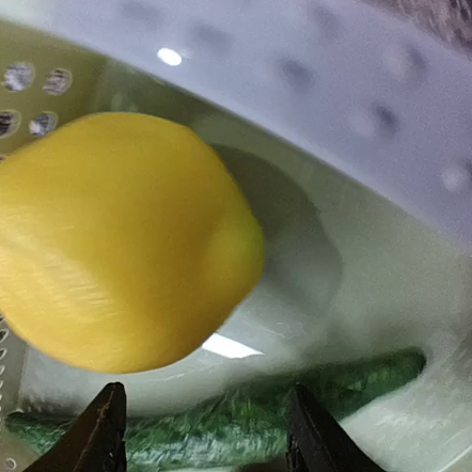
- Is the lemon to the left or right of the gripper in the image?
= left
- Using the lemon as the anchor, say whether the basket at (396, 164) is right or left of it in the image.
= right
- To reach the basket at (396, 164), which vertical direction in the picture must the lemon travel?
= up
